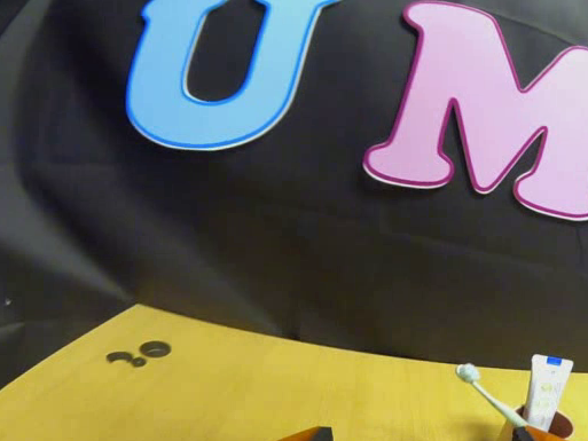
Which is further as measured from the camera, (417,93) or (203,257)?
(203,257)

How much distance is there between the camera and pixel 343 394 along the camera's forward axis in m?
0.453

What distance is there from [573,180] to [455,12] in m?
0.327

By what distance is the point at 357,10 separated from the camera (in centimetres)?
43.3

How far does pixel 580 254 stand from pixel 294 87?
0.504 m

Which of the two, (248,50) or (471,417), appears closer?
(471,417)

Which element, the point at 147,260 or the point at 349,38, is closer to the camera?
the point at 349,38

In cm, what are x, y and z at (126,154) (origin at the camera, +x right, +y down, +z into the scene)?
(-28.0, -12.5, 54.4)

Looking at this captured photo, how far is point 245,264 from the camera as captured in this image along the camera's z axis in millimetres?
563

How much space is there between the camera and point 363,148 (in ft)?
1.544

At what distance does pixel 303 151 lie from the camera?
0.490 metres

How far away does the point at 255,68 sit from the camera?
0.471 meters

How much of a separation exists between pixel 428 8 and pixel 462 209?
334mm

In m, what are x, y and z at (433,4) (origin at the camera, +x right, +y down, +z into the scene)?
(0.153, -0.352, 0.405)

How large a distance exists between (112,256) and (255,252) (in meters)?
0.275

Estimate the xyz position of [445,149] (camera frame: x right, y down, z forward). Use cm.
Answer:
(19.1, -11.1, 44.5)

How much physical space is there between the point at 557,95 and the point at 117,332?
0.782 m

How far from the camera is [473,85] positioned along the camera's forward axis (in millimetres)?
414

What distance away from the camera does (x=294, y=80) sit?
0.465 metres

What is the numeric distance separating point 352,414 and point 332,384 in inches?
2.95

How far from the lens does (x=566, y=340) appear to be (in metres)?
0.460
